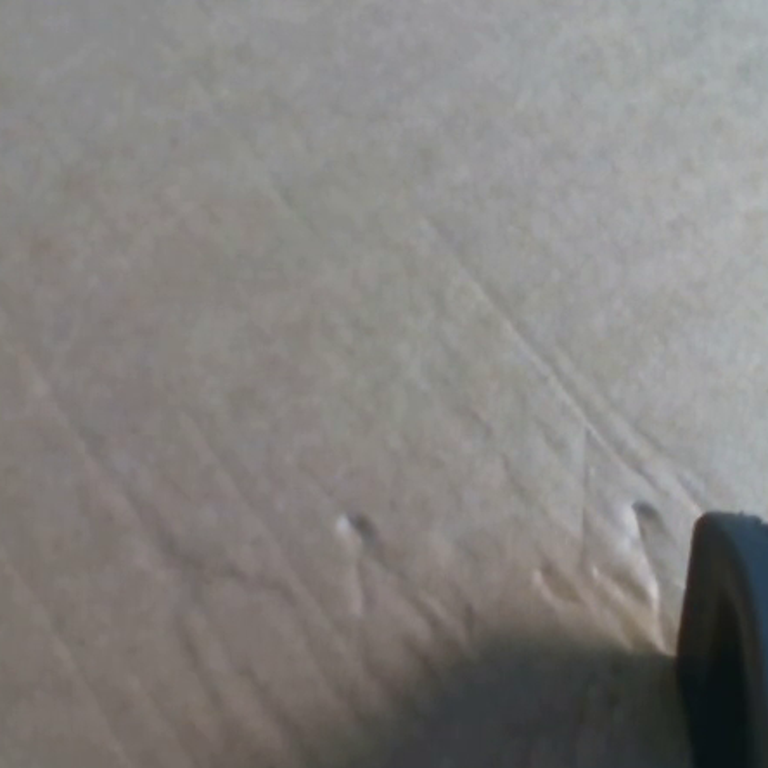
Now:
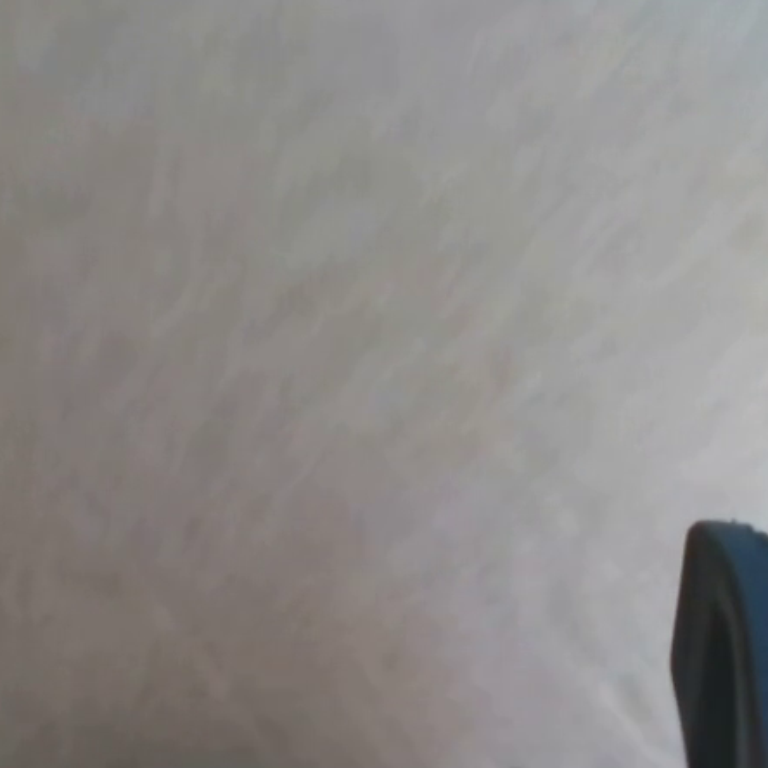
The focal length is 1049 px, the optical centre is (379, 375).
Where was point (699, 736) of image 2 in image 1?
on the gripper
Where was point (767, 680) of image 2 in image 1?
on the gripper
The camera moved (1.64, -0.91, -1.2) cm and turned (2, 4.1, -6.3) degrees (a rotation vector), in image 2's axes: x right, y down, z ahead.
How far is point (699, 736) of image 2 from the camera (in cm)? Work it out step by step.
Match in image 1: it moves with the camera, so can't triangulate
Depth ≈ 10.9 cm
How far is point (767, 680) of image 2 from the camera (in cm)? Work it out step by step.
Match in image 1: it moves with the camera, so can't triangulate
Depth ≈ 8.5 cm
